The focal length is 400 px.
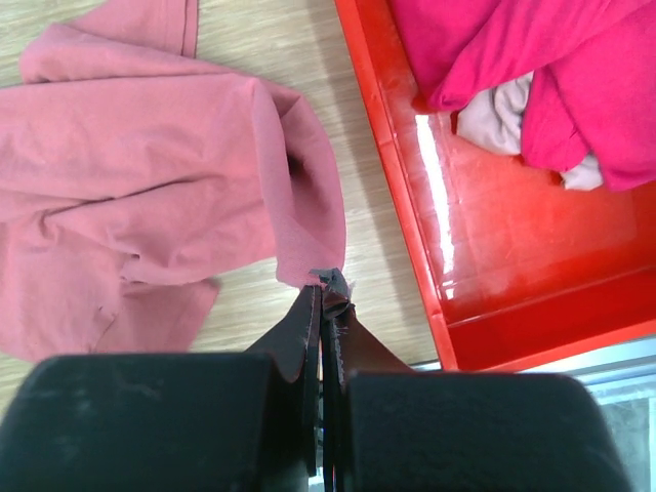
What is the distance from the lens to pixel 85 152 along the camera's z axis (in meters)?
0.34

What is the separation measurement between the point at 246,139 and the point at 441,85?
0.545ft

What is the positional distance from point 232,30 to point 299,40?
5.9 centimetres

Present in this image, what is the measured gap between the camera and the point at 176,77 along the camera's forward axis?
0.33 metres

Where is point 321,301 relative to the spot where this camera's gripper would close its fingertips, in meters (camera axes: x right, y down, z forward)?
(0.000, -0.001, -0.026)

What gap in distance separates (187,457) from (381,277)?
0.38m

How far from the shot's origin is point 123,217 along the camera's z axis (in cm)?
36.1

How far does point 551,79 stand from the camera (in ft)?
0.98

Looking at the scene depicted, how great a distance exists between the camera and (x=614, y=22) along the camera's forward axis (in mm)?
259

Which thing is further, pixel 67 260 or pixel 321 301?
pixel 67 260

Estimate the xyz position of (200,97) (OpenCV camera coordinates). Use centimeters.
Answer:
(-10.9, -12.4, 33.6)

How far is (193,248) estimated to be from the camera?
36.6 cm

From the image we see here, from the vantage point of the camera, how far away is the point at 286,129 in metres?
0.34

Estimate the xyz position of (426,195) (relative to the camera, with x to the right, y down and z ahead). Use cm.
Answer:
(9.1, -4.7, 37.7)

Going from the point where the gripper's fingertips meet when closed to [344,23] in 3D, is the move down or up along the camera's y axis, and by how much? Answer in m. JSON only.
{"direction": "up", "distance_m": 0.173}

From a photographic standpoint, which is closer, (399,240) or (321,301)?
(321,301)

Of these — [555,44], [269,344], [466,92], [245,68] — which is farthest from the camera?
[245,68]

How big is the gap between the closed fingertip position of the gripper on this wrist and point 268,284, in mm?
261

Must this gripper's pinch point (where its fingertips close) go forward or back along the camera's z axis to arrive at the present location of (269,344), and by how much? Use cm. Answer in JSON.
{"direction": "back", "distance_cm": 6.0}

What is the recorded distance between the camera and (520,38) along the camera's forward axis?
0.28 meters

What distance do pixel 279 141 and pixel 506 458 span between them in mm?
308

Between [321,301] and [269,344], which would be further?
[321,301]

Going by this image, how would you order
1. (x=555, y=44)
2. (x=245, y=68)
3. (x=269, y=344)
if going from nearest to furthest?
(x=269, y=344)
(x=555, y=44)
(x=245, y=68)

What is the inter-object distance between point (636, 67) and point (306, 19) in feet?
0.83

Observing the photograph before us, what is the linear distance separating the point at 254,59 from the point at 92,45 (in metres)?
0.13

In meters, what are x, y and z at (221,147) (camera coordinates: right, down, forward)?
(-0.094, -0.086, 0.350)

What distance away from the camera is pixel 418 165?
0.37 m
